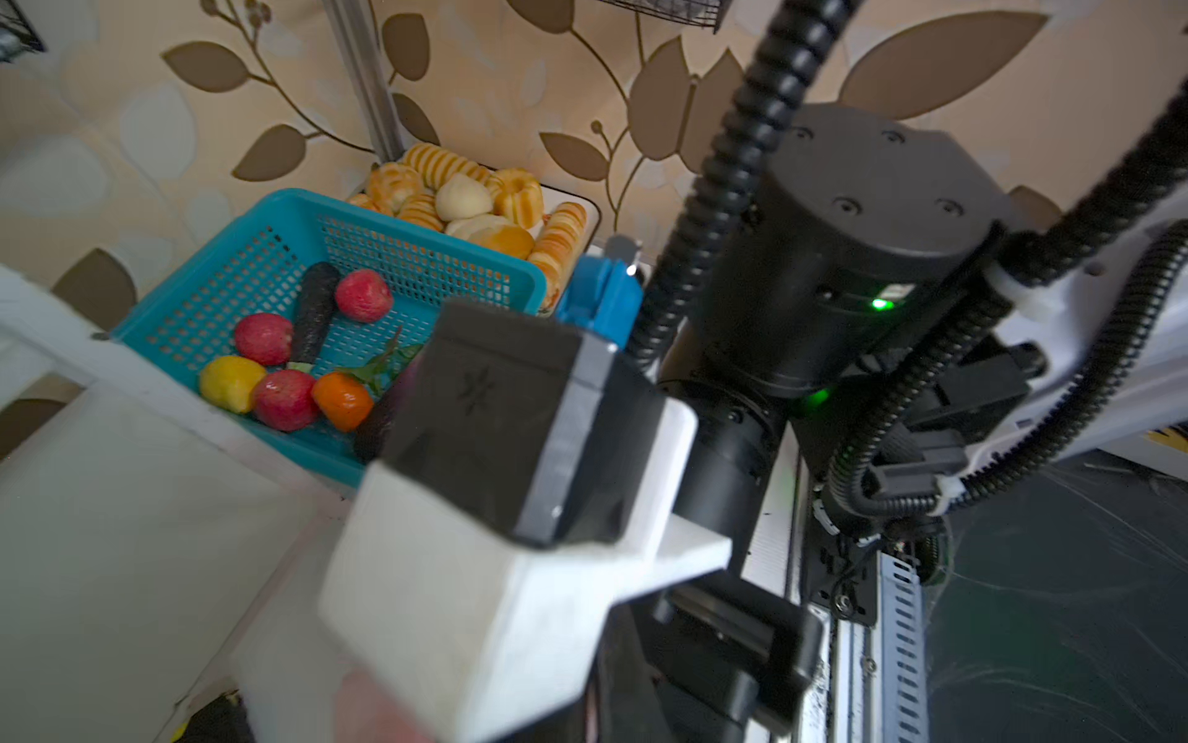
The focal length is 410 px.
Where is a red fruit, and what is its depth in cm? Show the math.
Pixel: (365, 300)
Edges: (341, 311), (384, 284)
Apparent size = sqrt((384 - 341)^2 + (311 - 284)^2) = 51 px
Actual size: about 5.7 cm
Depth = focal length * actual size / apparent size = 410 * 5.7 / 51 = 45.8 cm
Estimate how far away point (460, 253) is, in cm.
46.6
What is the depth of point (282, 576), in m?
0.25
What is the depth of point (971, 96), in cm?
40.5
